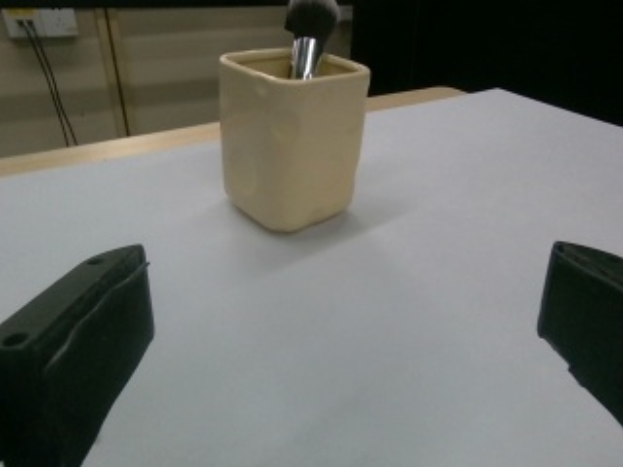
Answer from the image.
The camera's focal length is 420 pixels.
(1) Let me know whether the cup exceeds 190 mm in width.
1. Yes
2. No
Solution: 2.
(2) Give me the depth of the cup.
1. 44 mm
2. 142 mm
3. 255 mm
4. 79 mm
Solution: 3.
